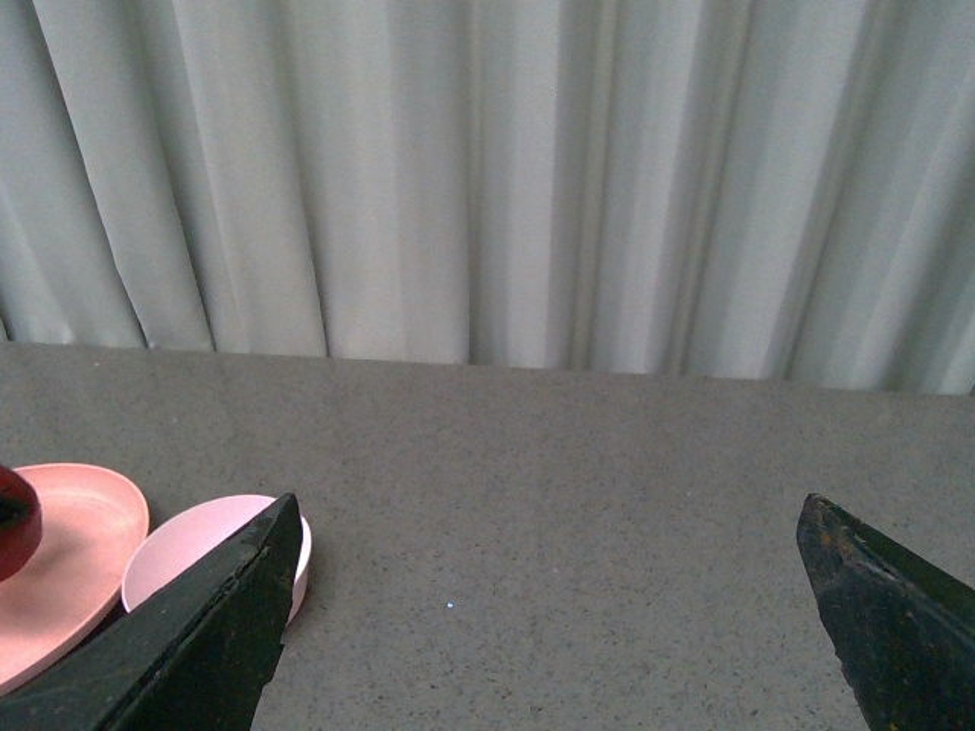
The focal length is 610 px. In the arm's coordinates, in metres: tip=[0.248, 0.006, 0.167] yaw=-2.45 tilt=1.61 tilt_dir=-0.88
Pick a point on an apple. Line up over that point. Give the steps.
Apple: at (19, 498)
Spot straight below the gripper: below the image
Error right in the image ≈ -0.325 m
Error up in the image ≈ 0.236 m
Image right, in the arm's axes = (cos(yaw), sin(yaw)) = (cos(-2.45), sin(-2.45)) = (-0.770, -0.638)
Image up, in the arm's axes = (-sin(yaw), cos(yaw)) = (0.638, -0.770)
Move = error right · image right + error up · image up = -0.325 · (-0.770, -0.638) + 0.236 · (0.638, -0.770) = (0.401, 0.026) m
New position = tip + move = (0.248, 0.006) + (0.401, 0.026) = (0.649, 0.032) m
Length of the move = √(0.401² + 0.026²) = 0.402 m
Lined up before the move (within 0.02 m)? 0.402 ≥ 0.02, so no
